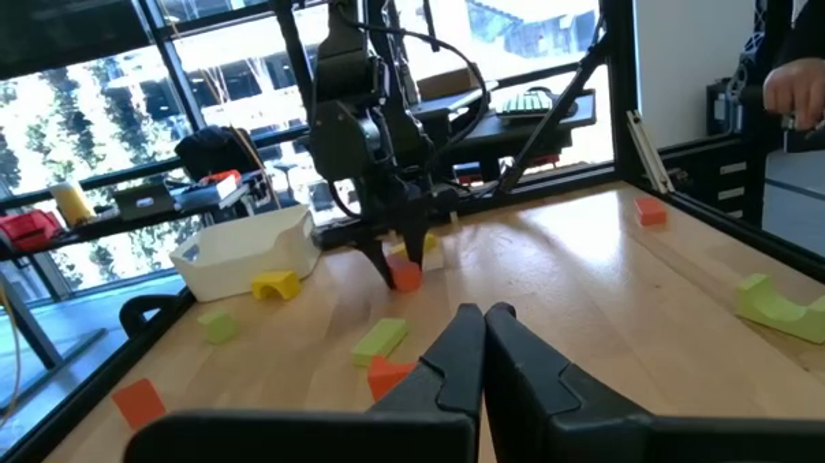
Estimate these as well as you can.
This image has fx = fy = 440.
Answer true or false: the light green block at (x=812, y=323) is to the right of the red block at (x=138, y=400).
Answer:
true
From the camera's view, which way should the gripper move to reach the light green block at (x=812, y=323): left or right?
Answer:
right
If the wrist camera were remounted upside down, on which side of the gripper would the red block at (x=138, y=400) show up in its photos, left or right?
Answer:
right
